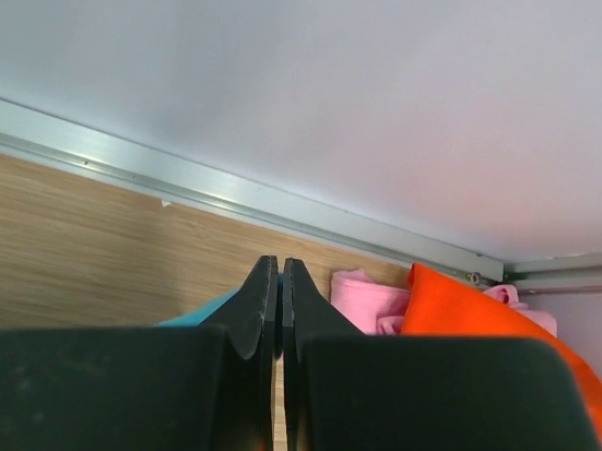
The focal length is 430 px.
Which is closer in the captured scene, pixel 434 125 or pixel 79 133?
pixel 434 125

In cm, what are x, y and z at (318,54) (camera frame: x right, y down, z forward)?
(0.8, -7.5, 18.5)

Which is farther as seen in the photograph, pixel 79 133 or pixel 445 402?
pixel 79 133

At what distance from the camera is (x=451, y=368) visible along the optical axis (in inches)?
1.33

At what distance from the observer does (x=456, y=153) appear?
25.1cm

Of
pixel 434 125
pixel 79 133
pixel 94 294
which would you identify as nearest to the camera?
pixel 434 125

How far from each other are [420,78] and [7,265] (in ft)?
0.81

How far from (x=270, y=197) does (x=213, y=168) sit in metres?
0.05

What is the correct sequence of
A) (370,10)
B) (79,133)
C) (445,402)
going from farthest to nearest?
(79,133) → (370,10) → (445,402)

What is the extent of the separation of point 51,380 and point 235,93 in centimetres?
21.0

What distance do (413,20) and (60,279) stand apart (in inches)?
9.32

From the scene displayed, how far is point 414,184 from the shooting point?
0.30 m

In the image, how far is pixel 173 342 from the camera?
0.113 feet

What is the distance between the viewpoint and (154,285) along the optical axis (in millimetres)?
278

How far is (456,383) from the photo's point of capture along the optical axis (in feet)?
0.11

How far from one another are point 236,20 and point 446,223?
26.2cm

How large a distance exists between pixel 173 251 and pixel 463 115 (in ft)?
0.65

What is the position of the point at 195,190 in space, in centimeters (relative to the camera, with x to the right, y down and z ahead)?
(-7.9, -2.6, 31.5)

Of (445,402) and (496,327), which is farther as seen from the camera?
(496,327)

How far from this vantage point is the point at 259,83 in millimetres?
213

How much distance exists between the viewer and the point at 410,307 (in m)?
0.32

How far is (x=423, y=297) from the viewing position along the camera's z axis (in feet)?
1.08

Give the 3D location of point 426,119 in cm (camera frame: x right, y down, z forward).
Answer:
(6.5, -5.5, 22.1)
